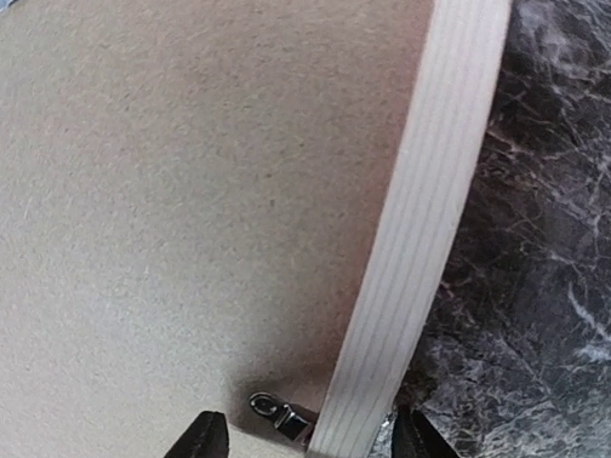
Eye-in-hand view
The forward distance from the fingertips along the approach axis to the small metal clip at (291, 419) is 7 mm.
